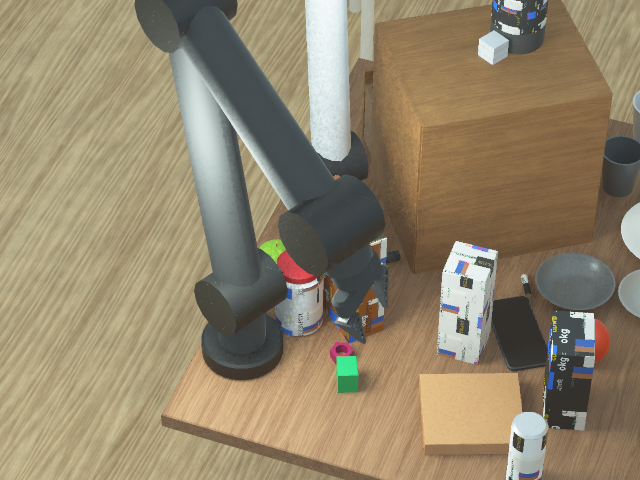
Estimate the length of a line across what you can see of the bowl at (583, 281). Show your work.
Actual span: about 12.9 cm
Endpoints: (535, 281), (614, 281)
Span in the image = 614 - 535 = 79 px
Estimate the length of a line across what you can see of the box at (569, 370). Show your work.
Actual span: about 7.2 cm
Endpoints: (545, 367), (592, 373)
Span in the image = sqrt((592 - 545)^2 + (373 - 367)^2) = 47 px
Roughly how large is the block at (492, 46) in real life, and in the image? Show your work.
Actual span: about 5.3 cm
Endpoints: (480, 38), (506, 56)
Span in the image = sqrt((506 - 480)^2 + (56 - 38)^2) = 32 px
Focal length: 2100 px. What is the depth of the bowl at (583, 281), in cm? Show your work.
Depth = focal length * actual span / span in the image = 2100 * 12.9 / 79 = 342.9 cm
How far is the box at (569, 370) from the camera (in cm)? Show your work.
Depth = focal length * actual span / span in the image = 2100 * 7.2 / 47 = 321.7 cm
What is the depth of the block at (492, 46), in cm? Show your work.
Depth = focal length * actual span / span in the image = 2100 * 5.3 / 32 = 347.8 cm
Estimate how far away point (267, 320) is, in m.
3.339
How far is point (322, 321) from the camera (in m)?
3.378
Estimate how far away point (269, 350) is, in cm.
329.4
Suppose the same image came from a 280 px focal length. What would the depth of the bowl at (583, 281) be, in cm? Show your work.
Depth = focal length * actual span / span in the image = 280 * 12.9 / 79 = 45.7 cm
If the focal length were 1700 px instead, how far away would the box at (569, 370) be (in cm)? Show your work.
Depth = focal length * actual span / span in the image = 1700 * 7.2 / 47 = 260.4 cm
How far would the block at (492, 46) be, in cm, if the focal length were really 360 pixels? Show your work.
Depth = focal length * actual span / span in the image = 360 * 5.3 / 32 = 59.6 cm
